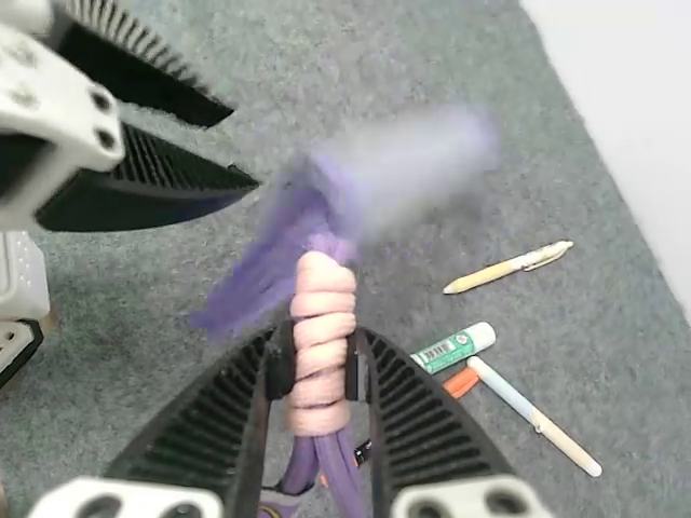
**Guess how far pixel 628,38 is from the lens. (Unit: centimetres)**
Pixel 628,38 lies at roughly 44.5 cm from the camera.

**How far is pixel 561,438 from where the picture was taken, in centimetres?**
Along the camera's viewing axis, pixel 561,438 is 39.2 cm out.

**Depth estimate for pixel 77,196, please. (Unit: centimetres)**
Pixel 77,196 lies at roughly 11.4 cm from the camera.

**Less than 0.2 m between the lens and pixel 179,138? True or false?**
false

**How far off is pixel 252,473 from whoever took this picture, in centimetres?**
The range from the camera to pixel 252,473 is 8.8 cm.

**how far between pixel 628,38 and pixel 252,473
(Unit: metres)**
Measured in 3D, the distance from pixel 628,38 to pixel 252,473 is 0.507 m.

